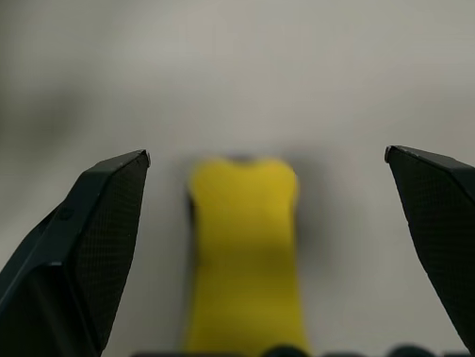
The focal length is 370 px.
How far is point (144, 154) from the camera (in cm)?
10.2
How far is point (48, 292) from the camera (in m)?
0.06
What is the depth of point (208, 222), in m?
0.13
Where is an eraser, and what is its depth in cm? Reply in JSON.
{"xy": [244, 247], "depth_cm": 12.3}
